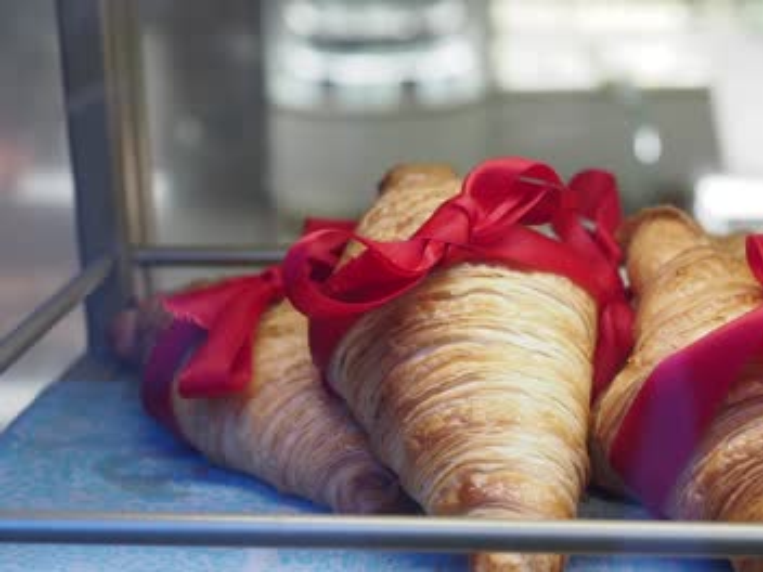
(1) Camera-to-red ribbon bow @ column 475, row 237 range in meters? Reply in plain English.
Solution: That's 0.655 m.
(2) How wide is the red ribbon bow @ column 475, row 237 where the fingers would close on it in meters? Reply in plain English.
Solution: 0.111 m, roughly.
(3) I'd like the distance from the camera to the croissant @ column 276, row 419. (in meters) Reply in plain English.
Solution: Depth: 0.693 m.
